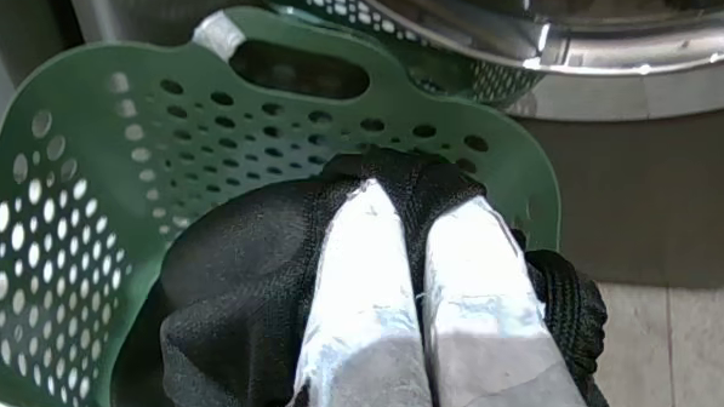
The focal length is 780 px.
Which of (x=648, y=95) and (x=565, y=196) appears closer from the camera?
(x=648, y=95)

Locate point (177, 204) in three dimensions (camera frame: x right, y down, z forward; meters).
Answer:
(-0.169, 0.000, 0.724)

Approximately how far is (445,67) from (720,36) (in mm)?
171

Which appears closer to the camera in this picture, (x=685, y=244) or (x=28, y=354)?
(x=28, y=354)

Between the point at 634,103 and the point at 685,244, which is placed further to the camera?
the point at 685,244

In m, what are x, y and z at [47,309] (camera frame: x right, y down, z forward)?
(-0.239, 0.080, 0.596)

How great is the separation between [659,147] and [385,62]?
22.9 cm

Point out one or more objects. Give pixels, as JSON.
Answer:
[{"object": "black garment", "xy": [222, 339]}]

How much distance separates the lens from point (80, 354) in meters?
0.666

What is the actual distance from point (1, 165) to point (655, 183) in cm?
50.0

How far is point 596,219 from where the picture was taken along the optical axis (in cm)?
72.3

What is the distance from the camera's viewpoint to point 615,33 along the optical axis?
507 mm

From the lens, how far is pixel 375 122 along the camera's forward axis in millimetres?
591

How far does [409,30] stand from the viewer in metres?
0.510

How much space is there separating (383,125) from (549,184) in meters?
0.129

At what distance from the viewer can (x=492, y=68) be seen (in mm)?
533

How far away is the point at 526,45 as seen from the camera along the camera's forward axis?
1.695ft

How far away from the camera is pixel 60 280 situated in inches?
24.10
